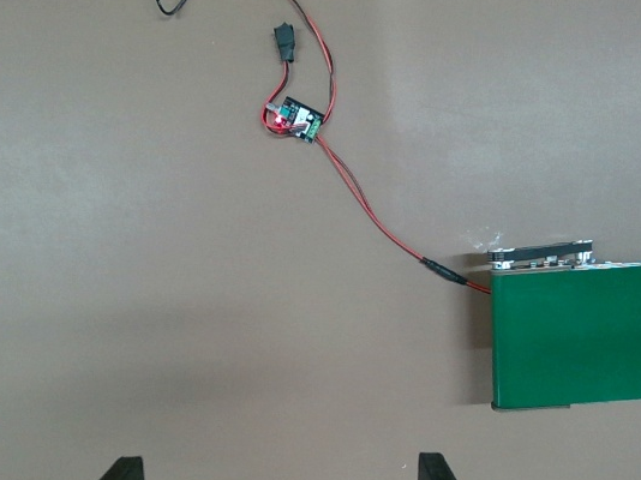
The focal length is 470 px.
### how far away is the small circuit board at [294, 113] from the camera in this shot
Answer in cm. Reply in plain English.
Maybe 52.6 centimeters.

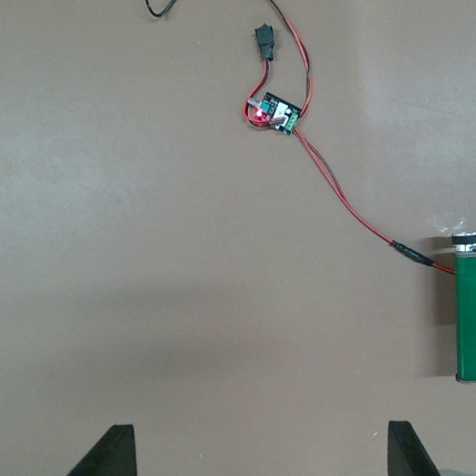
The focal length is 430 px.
### how far away is the small circuit board at [273, 107] from the camera in this shot
Answer in cm. Reply in plain English.
Maybe 52.5 centimeters.

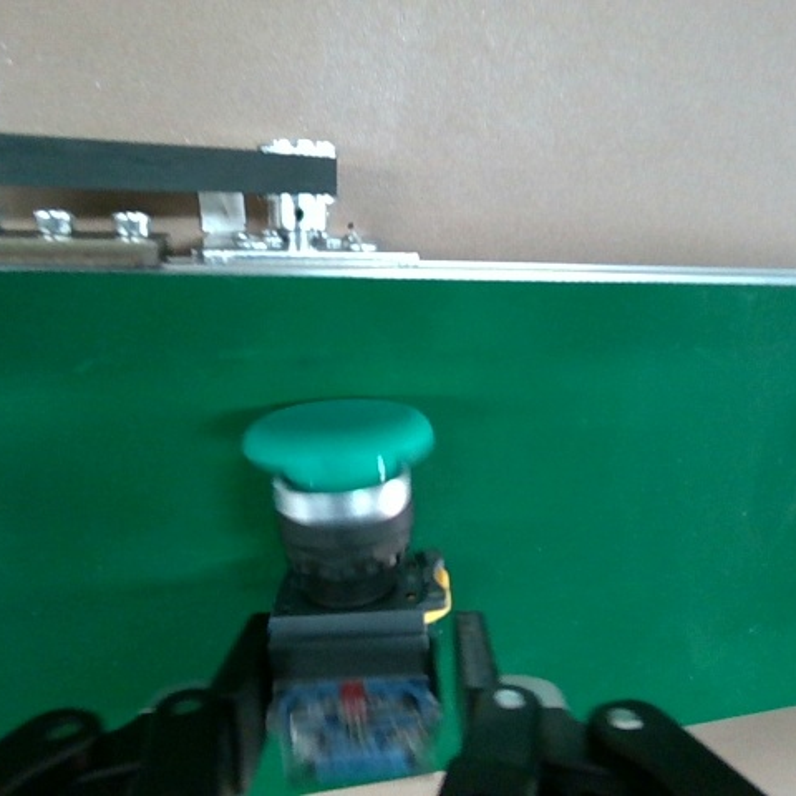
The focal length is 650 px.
### how far away is the green-capped button from the camera in this shot
Answer in cm. Reply in plain English.
Maybe 13.2 centimeters.

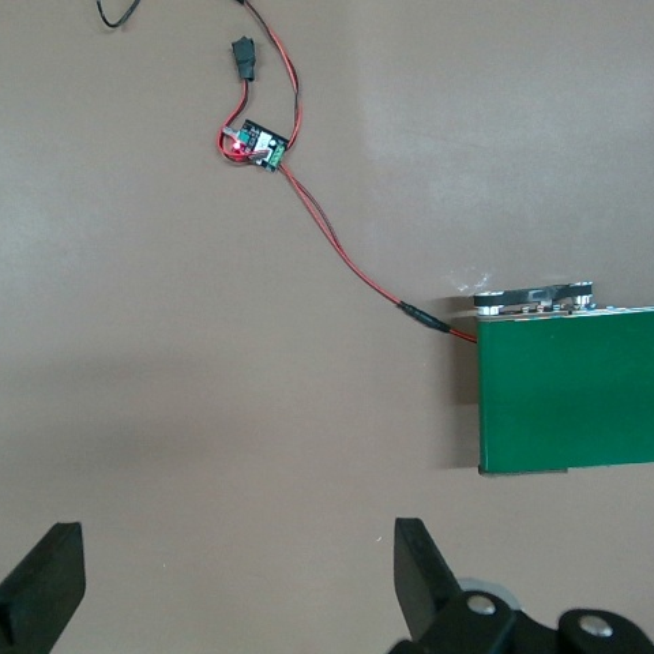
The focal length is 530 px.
### how far away is the small circuit board at [258, 139] from the camera in this shot
Answer in cm. Reply in plain English.
Maybe 52.8 centimeters.

